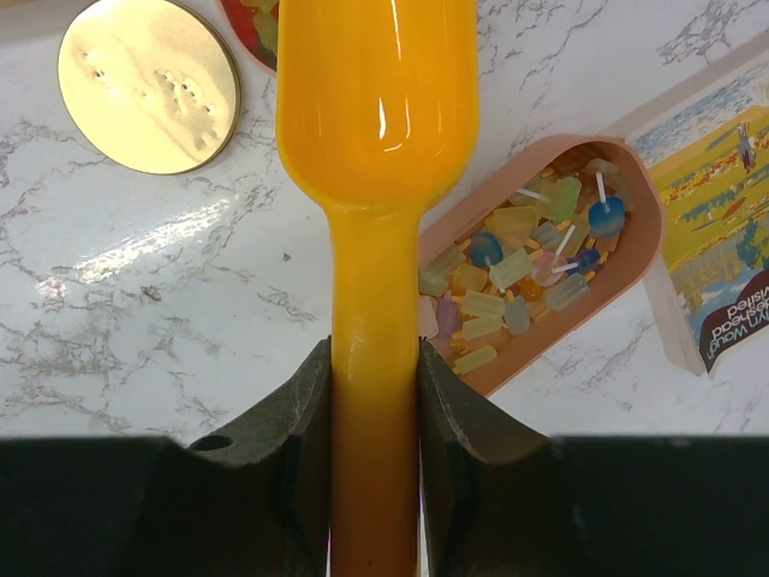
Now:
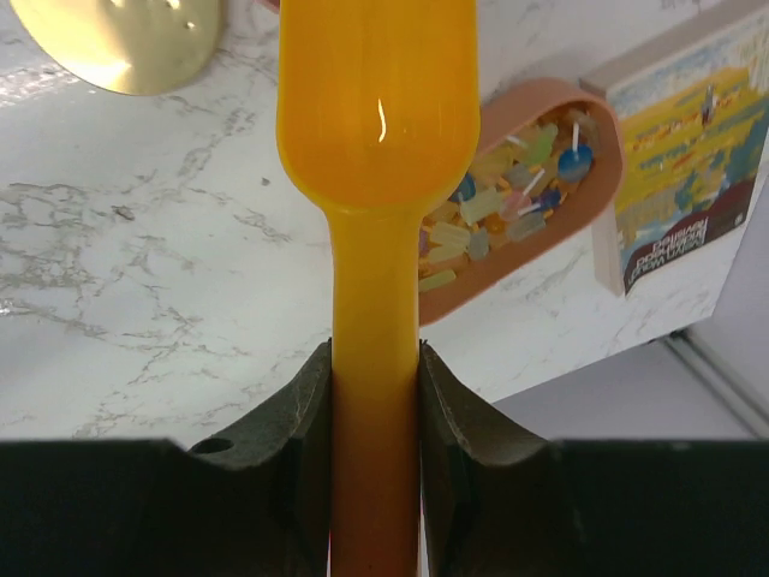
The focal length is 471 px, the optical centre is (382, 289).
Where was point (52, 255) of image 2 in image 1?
[83, 339]
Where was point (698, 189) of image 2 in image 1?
[763, 241]
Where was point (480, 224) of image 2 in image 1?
[514, 291]
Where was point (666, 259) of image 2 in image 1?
[748, 328]
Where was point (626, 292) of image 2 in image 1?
[708, 370]
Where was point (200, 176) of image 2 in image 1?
[223, 253]
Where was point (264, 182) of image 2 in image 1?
[286, 257]
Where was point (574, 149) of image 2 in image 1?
[603, 200]
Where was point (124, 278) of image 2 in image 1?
[149, 363]
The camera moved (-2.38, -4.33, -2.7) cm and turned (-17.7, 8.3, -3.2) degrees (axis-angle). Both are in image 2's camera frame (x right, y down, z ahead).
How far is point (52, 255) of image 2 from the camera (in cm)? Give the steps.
Same point in image 1: (83, 339)
Lens distortion: small
With the camera's turn undone = (83, 339) rotated by (17.7, -8.3, 3.2) degrees = (-30, 168)
Parallax in y = 168 - 255 = -87 px
Pixels from centre = 168 - 289 = -121 px
Depth = (focal length * move down - pixels from centre * move ahead) / parallax = (471 * (-4.33) - (-121) * (-2.7)) / (-87) = (-2039.43 - 326.7) / (-87) = -2366.13 / (-87) = 27.2 cm
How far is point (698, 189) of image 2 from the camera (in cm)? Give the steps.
Same point in image 1: (763, 241)
Lens distortion: small
With the camera's turn undone = (763, 241) rotated by (17.7, -8.3, 3.2) degrees = (689, 117)
Parallax in y = 117 - 189 = -72 px
Pixels from centre = 117 - 289 = -172 px
Depth = (focal length * move down - pixels from centre * move ahead) / parallax = (471 * (-4.33) - (-172) * (-2.7)) / (-72) = (-2039.43 - 464.4) / (-72) = -2503.83 / (-72) = 34.8 cm
